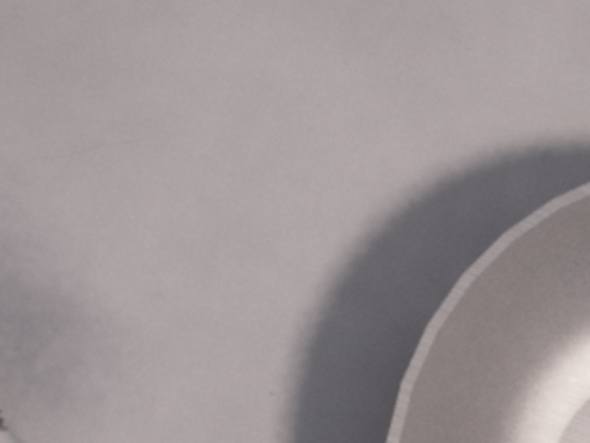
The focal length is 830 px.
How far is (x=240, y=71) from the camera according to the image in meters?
0.279

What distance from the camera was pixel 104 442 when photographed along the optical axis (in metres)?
0.248

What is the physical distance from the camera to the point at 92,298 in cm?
26.0

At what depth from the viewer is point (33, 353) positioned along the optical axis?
25.6cm

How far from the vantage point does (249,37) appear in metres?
0.282
